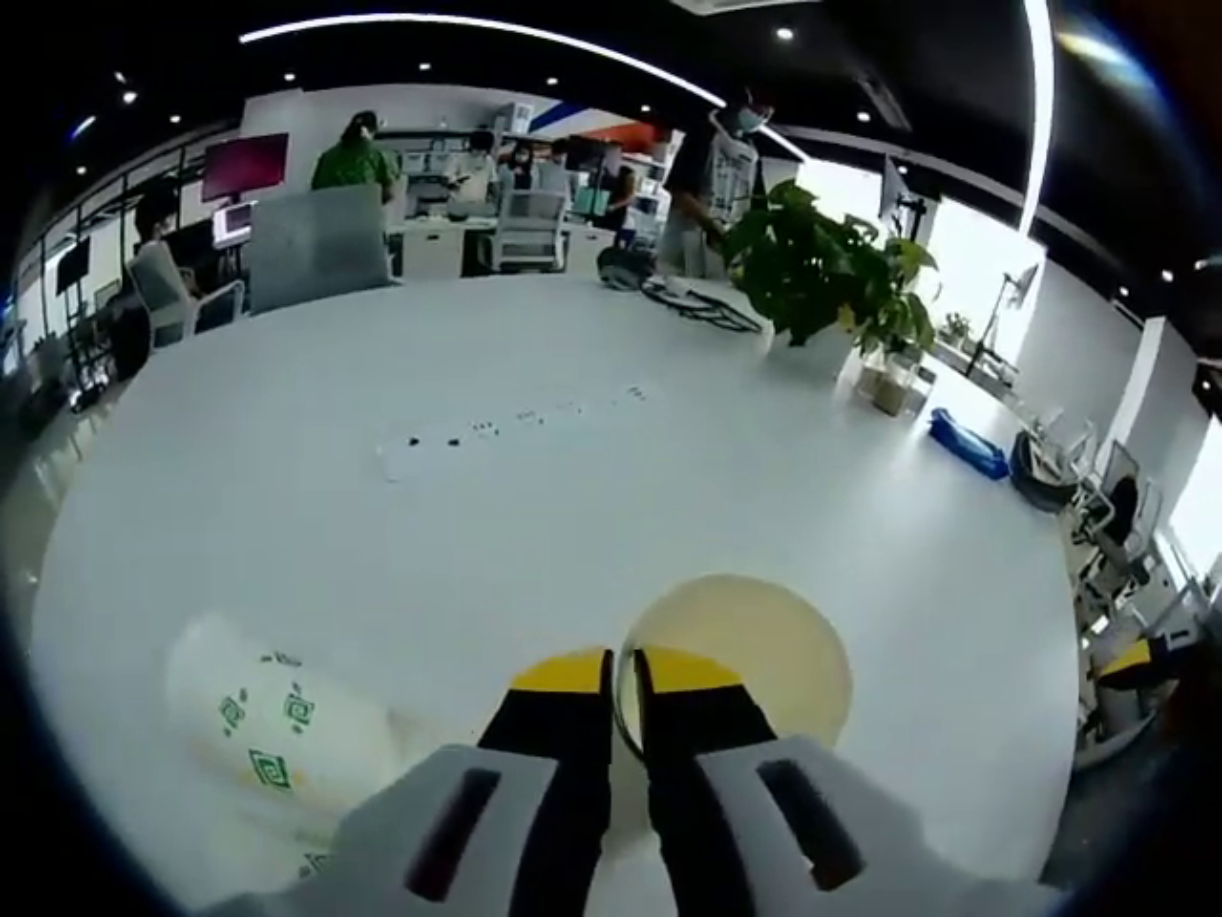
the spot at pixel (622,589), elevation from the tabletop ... 0 centimetres.
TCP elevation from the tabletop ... 7 centimetres.
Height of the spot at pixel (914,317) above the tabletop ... 16 centimetres.
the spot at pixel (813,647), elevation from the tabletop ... 9 centimetres.
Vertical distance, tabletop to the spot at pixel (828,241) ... 22 centimetres.
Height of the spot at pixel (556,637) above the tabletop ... 0 centimetres.
